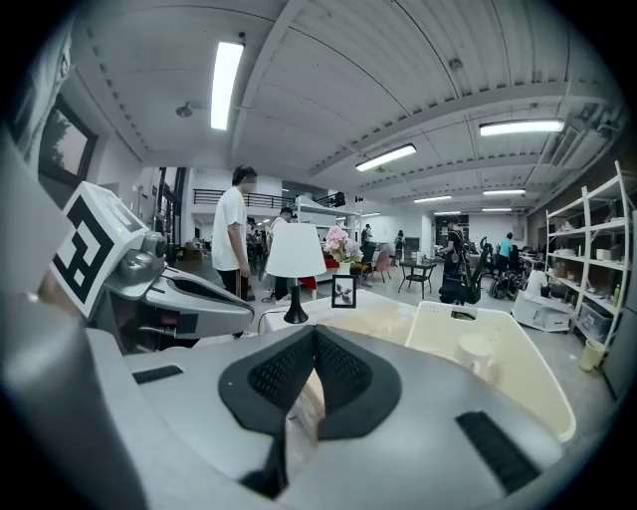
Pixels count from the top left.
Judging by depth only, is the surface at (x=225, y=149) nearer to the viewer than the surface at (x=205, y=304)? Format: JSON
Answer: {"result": false}
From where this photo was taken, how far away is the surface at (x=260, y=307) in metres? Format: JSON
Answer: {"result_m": 2.34}
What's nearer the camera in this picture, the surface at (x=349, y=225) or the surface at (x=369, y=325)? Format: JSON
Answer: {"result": "surface at (x=369, y=325)"}
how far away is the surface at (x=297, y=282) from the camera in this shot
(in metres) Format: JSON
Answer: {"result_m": 0.55}
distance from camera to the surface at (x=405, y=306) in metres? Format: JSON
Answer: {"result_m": 0.64}
